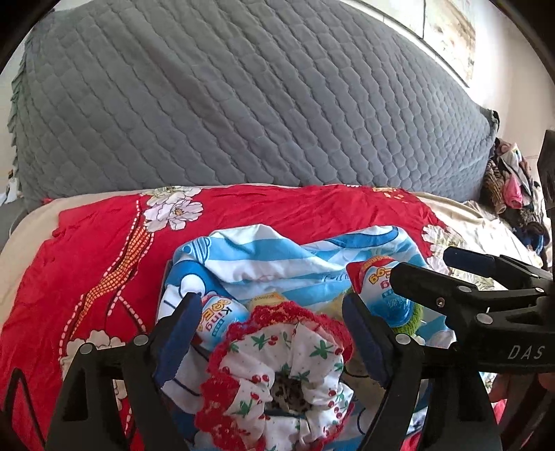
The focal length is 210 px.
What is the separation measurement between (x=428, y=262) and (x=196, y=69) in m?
0.556

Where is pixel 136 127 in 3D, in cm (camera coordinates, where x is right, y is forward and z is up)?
(-28.1, 32.6, 22.5)

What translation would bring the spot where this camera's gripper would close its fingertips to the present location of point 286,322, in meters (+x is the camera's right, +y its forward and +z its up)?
(0.008, 0.001, -0.020)

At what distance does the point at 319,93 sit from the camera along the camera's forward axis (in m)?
0.400

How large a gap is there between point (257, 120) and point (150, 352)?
445mm

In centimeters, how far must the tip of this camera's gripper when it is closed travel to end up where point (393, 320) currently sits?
9.3

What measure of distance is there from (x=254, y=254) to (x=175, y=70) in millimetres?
393

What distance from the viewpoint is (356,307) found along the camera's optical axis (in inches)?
3.86

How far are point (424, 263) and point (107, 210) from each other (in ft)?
1.544

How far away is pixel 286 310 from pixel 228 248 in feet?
0.319

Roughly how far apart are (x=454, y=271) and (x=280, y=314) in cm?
34.6

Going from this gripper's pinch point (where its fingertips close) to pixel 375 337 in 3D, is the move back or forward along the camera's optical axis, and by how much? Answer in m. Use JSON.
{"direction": "back", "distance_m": 0.055}

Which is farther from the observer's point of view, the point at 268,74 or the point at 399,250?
the point at 268,74

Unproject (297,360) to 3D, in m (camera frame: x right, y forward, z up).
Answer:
(0.014, 0.112, -0.073)

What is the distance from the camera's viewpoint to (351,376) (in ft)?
0.477

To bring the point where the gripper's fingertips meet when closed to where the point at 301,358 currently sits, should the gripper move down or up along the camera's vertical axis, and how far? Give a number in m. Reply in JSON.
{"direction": "down", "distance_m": 0.037}

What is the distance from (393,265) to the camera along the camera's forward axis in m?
0.152

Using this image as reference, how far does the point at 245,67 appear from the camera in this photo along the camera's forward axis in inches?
13.00

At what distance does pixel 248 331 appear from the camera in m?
0.134

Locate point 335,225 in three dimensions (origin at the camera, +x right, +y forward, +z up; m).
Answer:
(0.099, 0.336, 0.020)

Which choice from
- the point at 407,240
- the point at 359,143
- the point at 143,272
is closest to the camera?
the point at 143,272

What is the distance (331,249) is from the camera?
236 millimetres

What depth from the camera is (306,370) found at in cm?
11.1

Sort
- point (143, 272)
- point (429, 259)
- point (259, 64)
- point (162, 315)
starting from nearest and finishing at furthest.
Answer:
point (162, 315) → point (143, 272) → point (429, 259) → point (259, 64)

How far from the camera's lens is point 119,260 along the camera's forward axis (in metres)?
0.218

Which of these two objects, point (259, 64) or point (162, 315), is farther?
point (259, 64)

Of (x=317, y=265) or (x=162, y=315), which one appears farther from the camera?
(x=317, y=265)
